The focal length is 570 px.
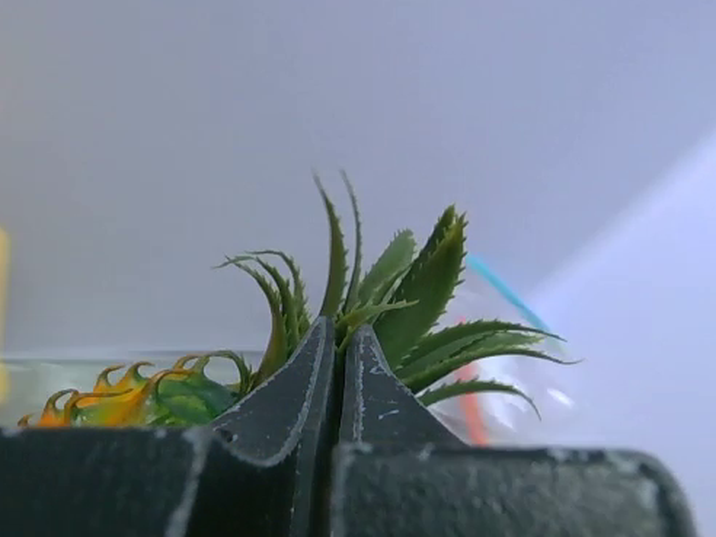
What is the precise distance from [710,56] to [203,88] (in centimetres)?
62.9

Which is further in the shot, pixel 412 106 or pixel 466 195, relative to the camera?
pixel 466 195

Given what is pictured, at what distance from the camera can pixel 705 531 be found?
2.629ft

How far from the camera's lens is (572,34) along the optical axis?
1.896ft

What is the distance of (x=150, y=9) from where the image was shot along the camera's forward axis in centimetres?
39.6

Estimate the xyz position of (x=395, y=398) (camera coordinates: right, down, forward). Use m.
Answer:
(0.006, 0.021, 0.092)

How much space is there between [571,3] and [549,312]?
601mm

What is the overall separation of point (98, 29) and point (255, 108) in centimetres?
13.7

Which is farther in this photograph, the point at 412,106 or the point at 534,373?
the point at 534,373

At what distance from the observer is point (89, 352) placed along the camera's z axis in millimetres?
649

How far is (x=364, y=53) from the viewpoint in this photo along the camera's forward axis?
0.494 meters

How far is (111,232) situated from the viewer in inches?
20.96

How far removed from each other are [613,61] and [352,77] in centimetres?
32.6

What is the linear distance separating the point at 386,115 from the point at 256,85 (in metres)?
0.140

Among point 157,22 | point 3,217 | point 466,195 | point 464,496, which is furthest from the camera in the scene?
point 466,195

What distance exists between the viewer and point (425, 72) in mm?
538

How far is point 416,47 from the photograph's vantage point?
513 mm

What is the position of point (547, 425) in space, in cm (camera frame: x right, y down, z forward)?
(29.9, 24.7, 88.8)

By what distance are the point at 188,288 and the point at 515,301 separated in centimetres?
51.5

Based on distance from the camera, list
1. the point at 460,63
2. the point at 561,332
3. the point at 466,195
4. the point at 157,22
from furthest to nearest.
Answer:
the point at 561,332, the point at 466,195, the point at 460,63, the point at 157,22

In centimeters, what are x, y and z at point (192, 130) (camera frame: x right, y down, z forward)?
(-13.9, -11.7, 48.3)

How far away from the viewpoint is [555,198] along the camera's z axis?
79.7 centimetres
